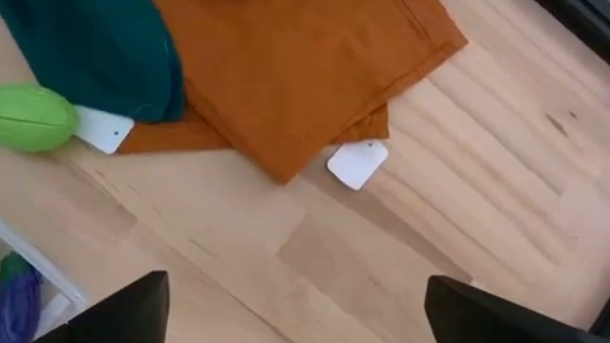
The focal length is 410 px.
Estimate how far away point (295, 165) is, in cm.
32.6
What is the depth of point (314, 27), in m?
0.357
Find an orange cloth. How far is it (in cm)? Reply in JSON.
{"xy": [300, 56], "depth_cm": 34.7}
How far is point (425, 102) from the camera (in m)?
0.371
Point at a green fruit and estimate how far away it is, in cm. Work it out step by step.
Pixel: (24, 116)
Edge pixels: (19, 84), (19, 151)
Span in pixels = 151 − 84 = 67 px
Real span ≈ 4.7 cm
Depth = focal length × real span / span in pixels = 410 × 4.7 / 67 = 28.8 cm
